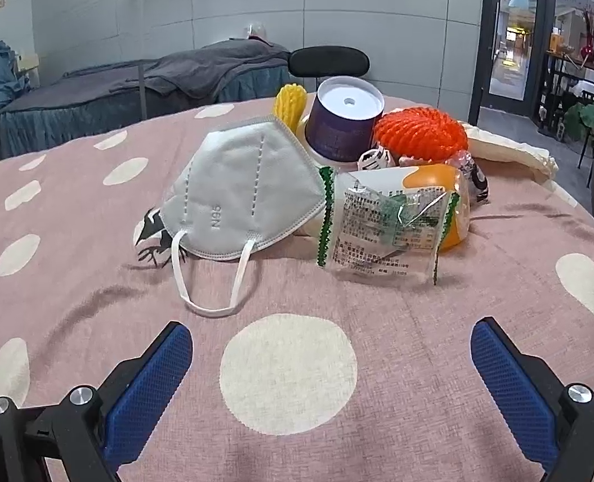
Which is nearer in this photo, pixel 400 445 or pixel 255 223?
pixel 400 445

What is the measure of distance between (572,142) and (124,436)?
4.283 metres

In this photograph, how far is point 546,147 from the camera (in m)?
2.689

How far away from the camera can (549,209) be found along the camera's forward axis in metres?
0.235

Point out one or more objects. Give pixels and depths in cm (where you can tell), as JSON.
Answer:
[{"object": "purple paper cup", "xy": [344, 124], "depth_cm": 28.8}, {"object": "cream cloth", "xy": [512, 154], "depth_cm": 27.9}, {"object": "massage bed", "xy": [152, 84], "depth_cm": 82.6}, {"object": "orange cup", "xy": [445, 190], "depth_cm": 20.3}, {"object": "yellow foam net", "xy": [289, 104]}, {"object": "clear plastic wrapper", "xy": [382, 230]}]

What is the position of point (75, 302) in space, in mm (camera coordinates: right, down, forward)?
(-160, 45, 209)

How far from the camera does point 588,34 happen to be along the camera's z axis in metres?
2.457

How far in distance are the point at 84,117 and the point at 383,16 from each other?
3.924 ft

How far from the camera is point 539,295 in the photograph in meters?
0.163

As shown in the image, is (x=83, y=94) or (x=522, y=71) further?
(x=522, y=71)

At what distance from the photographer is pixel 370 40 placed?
3.940 ft

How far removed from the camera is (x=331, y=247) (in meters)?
0.209

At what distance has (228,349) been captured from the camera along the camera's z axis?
17.2 cm

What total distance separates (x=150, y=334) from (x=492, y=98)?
15.238ft

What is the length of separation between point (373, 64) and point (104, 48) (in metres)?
1.648

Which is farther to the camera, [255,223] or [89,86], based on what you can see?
[89,86]

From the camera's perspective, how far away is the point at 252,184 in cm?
22.6

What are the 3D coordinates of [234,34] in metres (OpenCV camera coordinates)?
(-0.313, -0.946, 1.380)
